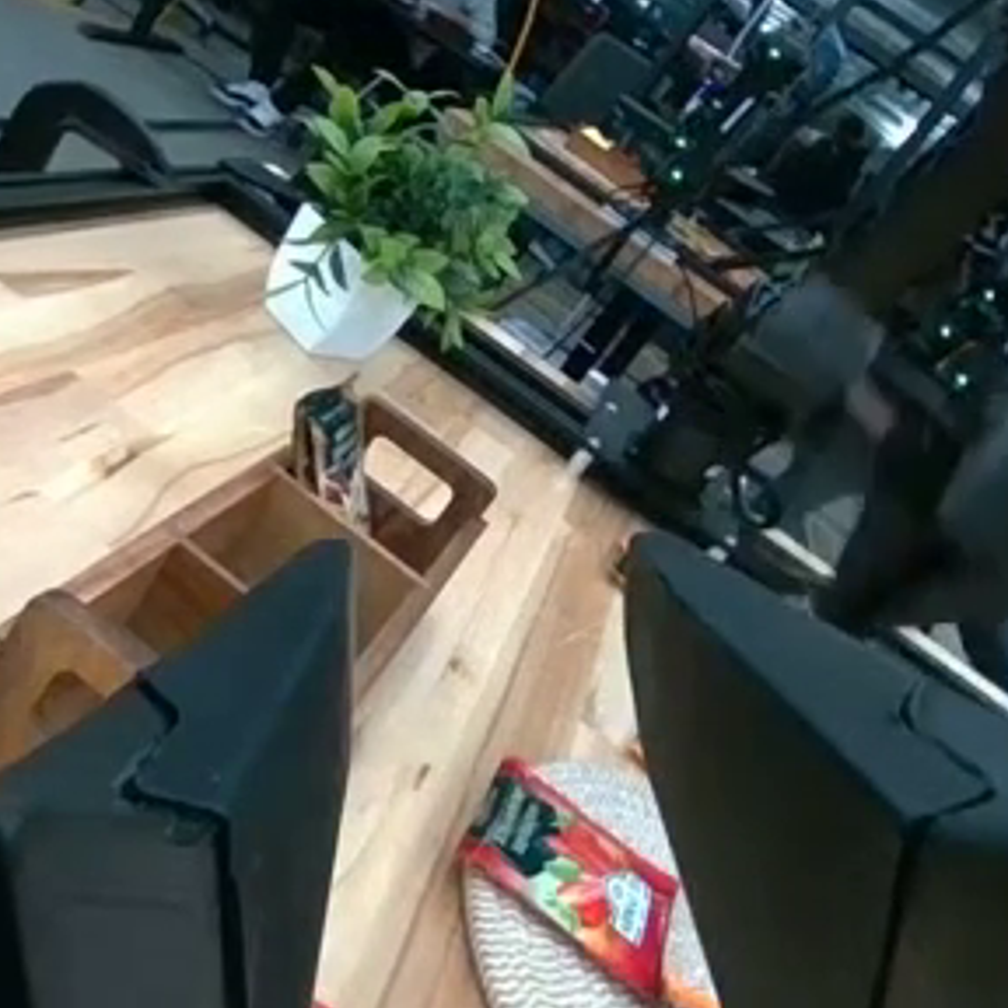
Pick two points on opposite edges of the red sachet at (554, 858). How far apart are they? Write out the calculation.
Actual size: about 7.2 cm
Endpoints: (484, 804), (664, 944)
Size in pixels = sqrt((664 - 484)^2 + (944 - 804)^2) = 228 px
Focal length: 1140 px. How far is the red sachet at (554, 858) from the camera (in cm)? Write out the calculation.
Distance from the camera = focal length * actual size / size in pixels = 1140 * 7.2 / 228 = 36.0 cm
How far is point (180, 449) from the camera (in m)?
0.484
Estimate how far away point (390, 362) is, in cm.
72.6
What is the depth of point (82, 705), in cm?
25.9
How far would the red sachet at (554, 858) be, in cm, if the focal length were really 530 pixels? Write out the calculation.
Distance from the camera = focal length * actual size / size in pixels = 530 * 7.2 / 228 = 16.7 cm
